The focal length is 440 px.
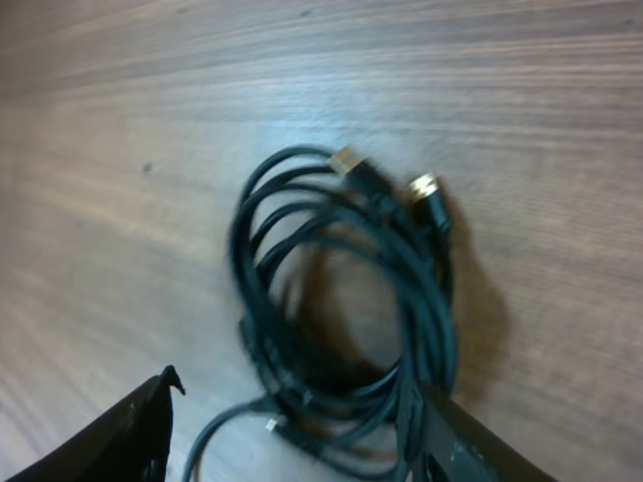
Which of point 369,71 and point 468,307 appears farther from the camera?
point 369,71

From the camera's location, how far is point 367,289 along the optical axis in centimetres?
23.7

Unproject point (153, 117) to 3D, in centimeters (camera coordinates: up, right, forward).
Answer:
(10.3, -14.0, 35.2)

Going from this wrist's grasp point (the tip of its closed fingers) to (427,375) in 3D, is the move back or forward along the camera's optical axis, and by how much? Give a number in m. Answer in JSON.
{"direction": "forward", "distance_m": 0.103}

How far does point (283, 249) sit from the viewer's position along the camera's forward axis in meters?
0.25

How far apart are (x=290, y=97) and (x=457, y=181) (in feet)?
0.40

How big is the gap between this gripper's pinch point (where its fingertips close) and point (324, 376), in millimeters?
143

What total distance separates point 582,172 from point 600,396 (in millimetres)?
92

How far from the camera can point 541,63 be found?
20.3 cm

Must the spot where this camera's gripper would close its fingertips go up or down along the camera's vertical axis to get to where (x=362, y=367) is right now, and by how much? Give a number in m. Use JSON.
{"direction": "down", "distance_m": 0.033}

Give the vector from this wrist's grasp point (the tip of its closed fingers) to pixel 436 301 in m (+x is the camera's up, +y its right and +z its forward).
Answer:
(0.008, 0.057, 0.101)

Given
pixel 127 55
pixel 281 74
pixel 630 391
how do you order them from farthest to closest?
pixel 127 55 > pixel 281 74 > pixel 630 391

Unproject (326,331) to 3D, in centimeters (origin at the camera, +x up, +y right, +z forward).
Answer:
(-5.1, 0.2, 24.7)

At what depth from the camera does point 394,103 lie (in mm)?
239

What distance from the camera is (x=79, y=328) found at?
14.98 inches

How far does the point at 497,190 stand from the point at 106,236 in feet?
1.04

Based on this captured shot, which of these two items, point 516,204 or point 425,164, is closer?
point 516,204

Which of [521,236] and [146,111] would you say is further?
[146,111]

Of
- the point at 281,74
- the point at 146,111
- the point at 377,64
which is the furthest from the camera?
the point at 146,111

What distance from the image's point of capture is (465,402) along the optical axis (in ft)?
0.68

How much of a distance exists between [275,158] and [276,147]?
0.01 metres

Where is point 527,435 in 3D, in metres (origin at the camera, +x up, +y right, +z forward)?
(-0.084, 0.088, 0.192)

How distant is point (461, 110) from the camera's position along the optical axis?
22.0 cm

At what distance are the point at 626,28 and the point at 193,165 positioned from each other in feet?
0.86

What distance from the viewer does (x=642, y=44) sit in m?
0.18

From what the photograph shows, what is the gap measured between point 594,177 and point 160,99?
1.010 feet

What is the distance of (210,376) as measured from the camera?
29.0 cm
